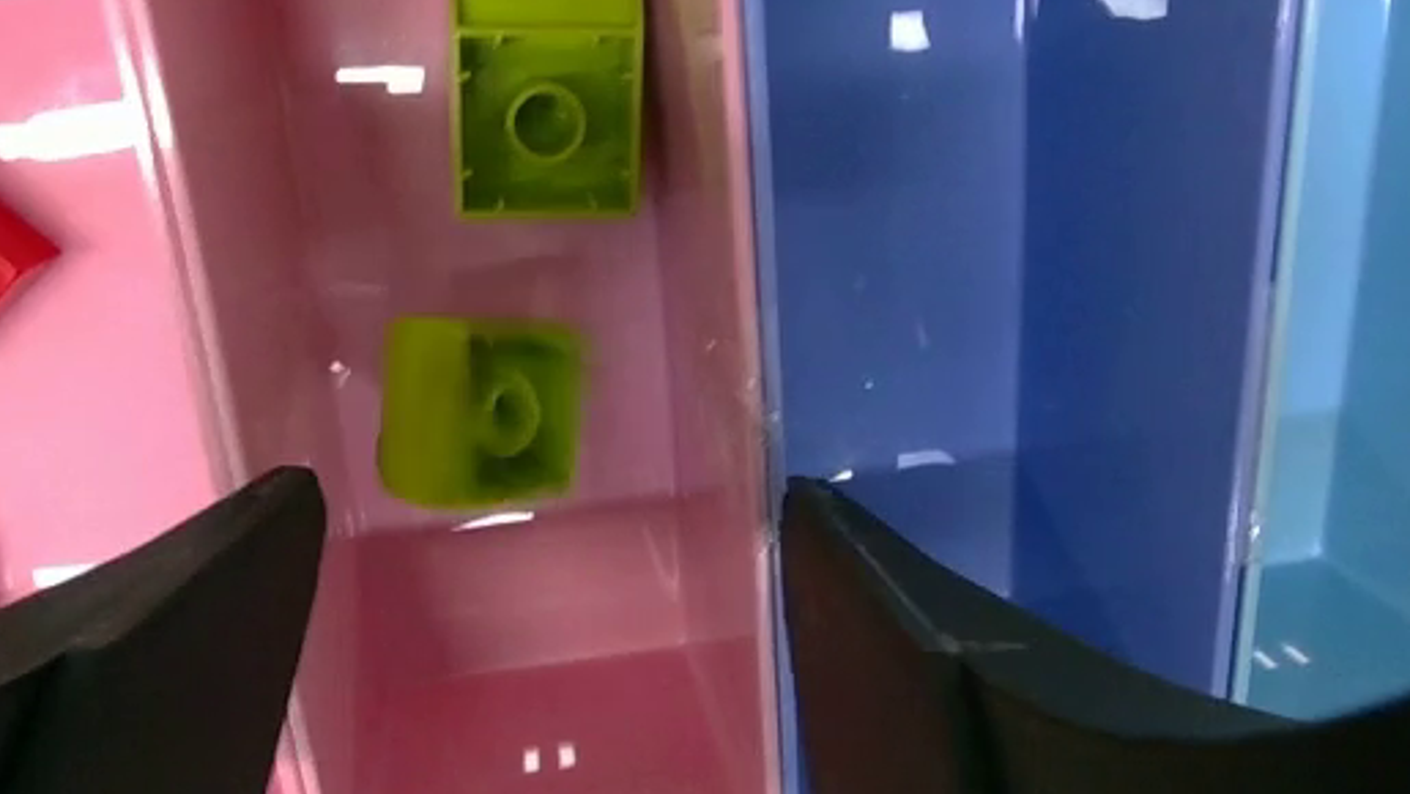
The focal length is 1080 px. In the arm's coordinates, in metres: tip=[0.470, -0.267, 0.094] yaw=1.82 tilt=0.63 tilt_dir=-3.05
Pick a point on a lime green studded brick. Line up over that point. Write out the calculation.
Lime green studded brick: pixel (546, 9)
Spot straight below the gripper: (521, 417)
Offset right in the image ≈ 0.005 m
Offset up in the image ≈ 0.067 m
Image right, in the arm's axes = (cos(yaw), sin(yaw)) = (cos(1.82), sin(1.82)) = (-0.247, 0.969)
Image up, in the arm's axes = (-sin(yaw), cos(yaw)) = (-0.969, -0.247)
Move = offset right · image right + offset up · image up = 0.005 · (-0.247, 0.969) + 0.067 · (-0.969, -0.247) = (-0.066, -0.012) m
Target = tip + move = (0.470, -0.267) + (-0.066, -0.012) = (0.404, -0.279) m
Distance to move = √((-0.066)² + (-0.012)²) = 0.067 m
Lined up already (within 0.02 m)? 0.067 ≥ 0.02, so no
